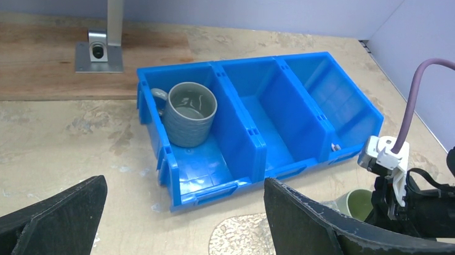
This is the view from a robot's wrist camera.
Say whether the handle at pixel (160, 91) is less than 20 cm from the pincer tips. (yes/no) No.
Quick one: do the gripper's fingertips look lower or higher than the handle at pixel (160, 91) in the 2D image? Lower.
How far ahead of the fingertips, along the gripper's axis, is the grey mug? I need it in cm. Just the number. 25.0
